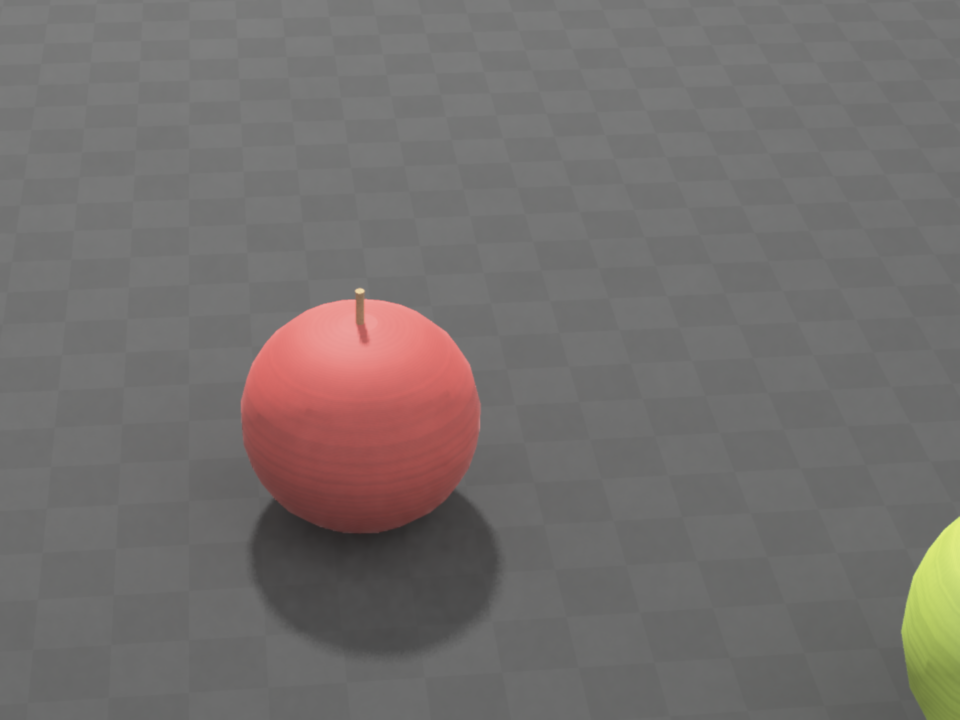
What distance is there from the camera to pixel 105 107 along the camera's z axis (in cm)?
79.1

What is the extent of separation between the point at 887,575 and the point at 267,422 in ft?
0.587

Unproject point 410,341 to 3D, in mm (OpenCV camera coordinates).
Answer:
(-19, -5, 541)

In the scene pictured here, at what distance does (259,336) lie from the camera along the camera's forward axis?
652mm

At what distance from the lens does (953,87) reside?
826 millimetres

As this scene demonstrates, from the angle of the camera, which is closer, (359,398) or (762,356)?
(359,398)

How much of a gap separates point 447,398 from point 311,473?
4.2cm

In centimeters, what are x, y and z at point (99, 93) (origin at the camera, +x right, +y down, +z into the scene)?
(-15.4, -10.8, 80.1)

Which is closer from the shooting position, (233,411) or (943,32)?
(233,411)

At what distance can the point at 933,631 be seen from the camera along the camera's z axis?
0.466 metres

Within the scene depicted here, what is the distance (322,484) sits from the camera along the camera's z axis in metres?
0.534

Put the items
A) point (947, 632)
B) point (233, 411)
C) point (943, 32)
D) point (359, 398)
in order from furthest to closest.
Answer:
point (943, 32) > point (233, 411) > point (359, 398) > point (947, 632)

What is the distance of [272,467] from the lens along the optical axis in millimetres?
540

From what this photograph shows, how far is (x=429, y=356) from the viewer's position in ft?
1.774

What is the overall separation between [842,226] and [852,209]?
14 millimetres

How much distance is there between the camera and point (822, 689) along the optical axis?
1.695ft

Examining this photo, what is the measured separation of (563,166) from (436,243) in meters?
0.078

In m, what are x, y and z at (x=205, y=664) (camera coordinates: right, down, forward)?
(-0.072, 0.080, 0.519)

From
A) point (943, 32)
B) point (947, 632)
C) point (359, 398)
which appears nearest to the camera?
point (947, 632)

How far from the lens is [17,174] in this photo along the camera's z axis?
742mm

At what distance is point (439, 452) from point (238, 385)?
113 mm

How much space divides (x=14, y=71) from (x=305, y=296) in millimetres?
218

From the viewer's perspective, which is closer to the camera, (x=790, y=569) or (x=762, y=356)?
(x=790, y=569)
